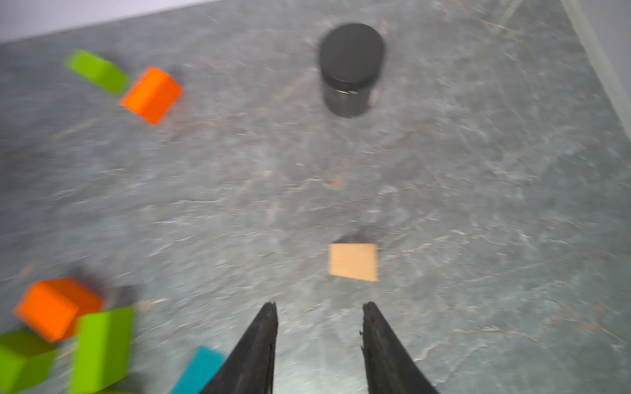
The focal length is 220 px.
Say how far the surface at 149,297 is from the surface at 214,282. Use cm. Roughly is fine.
around 7 centimetres
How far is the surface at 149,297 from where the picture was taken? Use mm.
around 241 millimetres
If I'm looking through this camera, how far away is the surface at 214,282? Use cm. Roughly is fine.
around 24 centimetres
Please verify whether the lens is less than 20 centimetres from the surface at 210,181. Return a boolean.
false
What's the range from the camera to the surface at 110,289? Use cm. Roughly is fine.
around 25 centimetres
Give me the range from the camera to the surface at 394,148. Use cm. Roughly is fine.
around 26 centimetres
